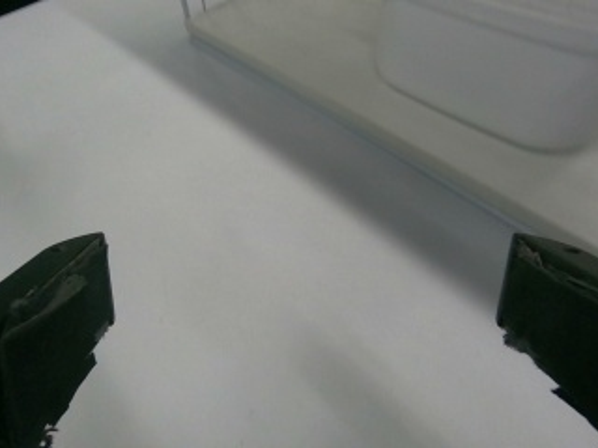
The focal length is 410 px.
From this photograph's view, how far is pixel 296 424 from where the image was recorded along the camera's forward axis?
149 mm

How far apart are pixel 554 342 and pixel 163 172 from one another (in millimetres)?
199

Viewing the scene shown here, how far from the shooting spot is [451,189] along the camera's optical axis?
21.1 cm

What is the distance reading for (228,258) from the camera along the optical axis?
0.192 meters

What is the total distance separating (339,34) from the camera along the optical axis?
0.279 m

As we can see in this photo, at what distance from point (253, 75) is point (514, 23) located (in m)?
0.164

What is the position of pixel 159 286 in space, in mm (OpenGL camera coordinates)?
(-65, -29, -184)

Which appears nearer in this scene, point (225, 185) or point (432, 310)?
point (432, 310)

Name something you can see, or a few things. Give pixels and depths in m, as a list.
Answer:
- tub [518,75]: 0.180 m

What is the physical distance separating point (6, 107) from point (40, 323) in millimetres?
283

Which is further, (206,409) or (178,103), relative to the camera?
(178,103)

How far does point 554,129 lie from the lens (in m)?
0.194

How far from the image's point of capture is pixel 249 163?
0.229 m

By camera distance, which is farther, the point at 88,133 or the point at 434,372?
the point at 88,133

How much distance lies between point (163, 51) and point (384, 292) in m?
0.247

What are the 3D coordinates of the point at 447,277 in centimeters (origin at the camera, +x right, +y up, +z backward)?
(6.5, -2.3, -18.4)

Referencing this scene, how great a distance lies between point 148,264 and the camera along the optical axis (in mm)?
191

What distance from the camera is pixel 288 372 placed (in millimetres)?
161
